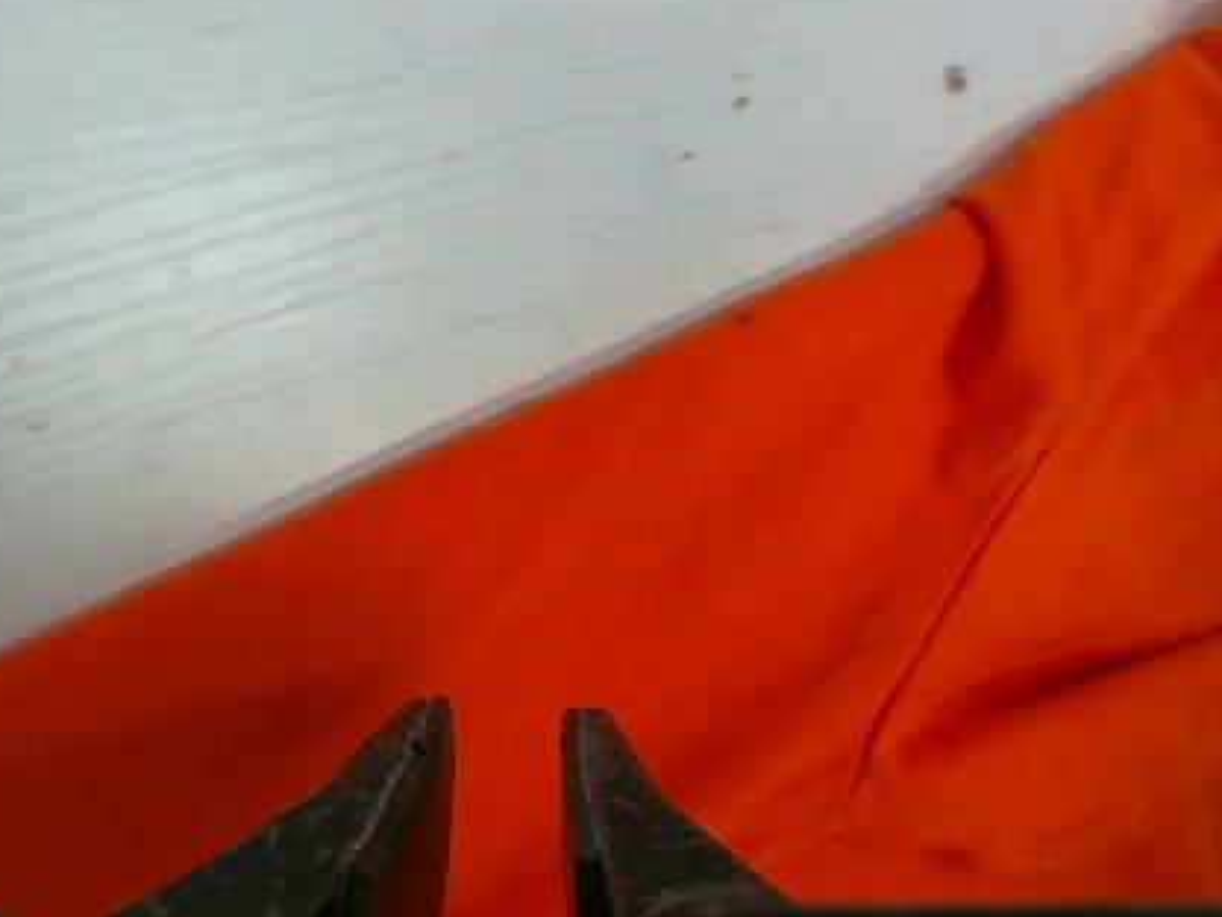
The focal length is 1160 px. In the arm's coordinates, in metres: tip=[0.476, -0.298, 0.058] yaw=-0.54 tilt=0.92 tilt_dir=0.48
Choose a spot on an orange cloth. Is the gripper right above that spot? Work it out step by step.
Orange cloth: pixel (923, 559)
Spot straight below the gripper: (399, 690)
Error right in the picture ≈ 0.110 m
Error up in the picture ≈ 0.013 m
Picture right, in the arm's axes = (cos(yaw), sin(yaw)) = (cos(-0.54), sin(-0.54)) = (0.858, -0.514)
Picture up, in the arm's axes = (-sin(yaw), cos(yaw)) = (0.514, 0.858)
Move = error right * picture right + error up * picture up = 0.110 * (0.858, -0.514) + 0.013 * (0.514, 0.858) = (0.101, -0.045) m
Target = tip + move = (0.476, -0.298) + (0.101, -0.045) = (0.577, -0.343) m
Length of the move = sqrt(0.101^2 + (-0.045)^2) = 0.111 m
Lined up (within 0.02 m)? 0.111 >= 0.02, so no
